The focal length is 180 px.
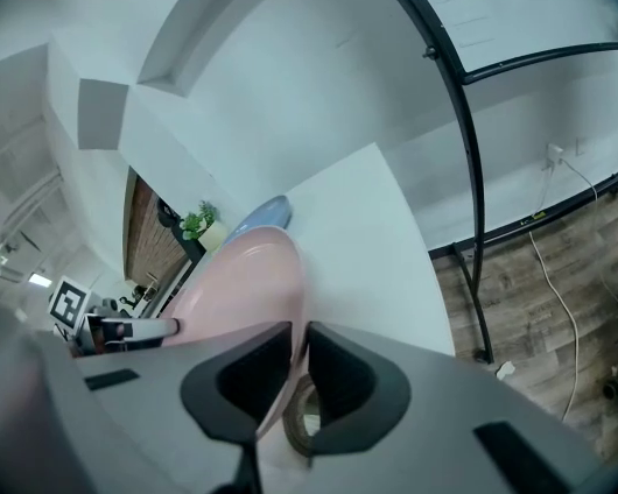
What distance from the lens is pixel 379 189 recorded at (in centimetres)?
25.2

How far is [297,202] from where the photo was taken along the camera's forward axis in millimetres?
430

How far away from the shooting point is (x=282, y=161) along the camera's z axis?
673 mm

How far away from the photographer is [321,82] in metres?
0.437

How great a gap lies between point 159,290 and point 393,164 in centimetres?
189.3

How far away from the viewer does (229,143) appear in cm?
64.5

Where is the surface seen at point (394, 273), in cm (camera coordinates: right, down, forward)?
(7.8, 2.4, 15.2)

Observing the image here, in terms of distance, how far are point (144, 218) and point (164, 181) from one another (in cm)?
107.4

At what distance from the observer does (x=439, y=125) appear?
1.452ft

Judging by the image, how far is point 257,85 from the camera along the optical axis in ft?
1.532

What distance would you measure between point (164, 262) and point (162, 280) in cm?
53.5

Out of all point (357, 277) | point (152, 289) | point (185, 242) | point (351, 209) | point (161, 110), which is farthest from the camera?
point (152, 289)

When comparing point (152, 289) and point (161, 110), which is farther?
point (152, 289)

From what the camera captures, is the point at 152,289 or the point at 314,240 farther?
the point at 152,289

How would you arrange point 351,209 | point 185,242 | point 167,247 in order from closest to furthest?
point 351,209 < point 185,242 < point 167,247

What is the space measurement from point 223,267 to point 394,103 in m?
0.661

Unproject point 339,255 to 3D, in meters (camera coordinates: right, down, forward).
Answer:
(0.037, 0.011, 0.212)

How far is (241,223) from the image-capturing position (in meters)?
0.503

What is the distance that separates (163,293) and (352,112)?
168.0 centimetres

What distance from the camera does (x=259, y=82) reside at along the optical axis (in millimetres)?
458

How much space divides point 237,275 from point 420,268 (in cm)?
21.0

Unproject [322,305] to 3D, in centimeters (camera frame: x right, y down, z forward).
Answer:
(1.4, 6.0, 17.5)

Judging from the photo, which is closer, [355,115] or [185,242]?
[355,115]
